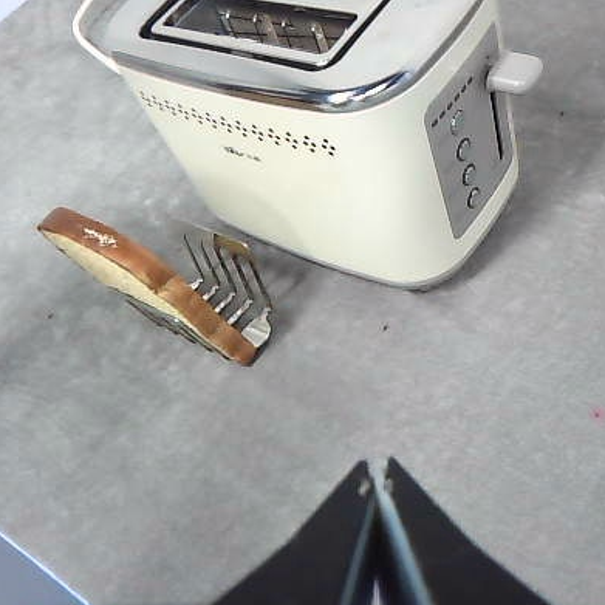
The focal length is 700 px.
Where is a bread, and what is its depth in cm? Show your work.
Pixel: (126, 266)
Edges: (45, 218), (247, 339)
Span in pixels = √((247 − 45)² + (339 − 218)²) = 235 px
Actual span ≈ 14.8 cm
Distance = focal length × actual span ÷ span in pixels = 700 × 14.8 ÷ 235 = 44.1 cm
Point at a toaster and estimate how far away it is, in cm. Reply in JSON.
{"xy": [328, 105], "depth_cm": 36.7}
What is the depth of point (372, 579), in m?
0.110
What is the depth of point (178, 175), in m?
0.654
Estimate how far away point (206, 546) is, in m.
0.441
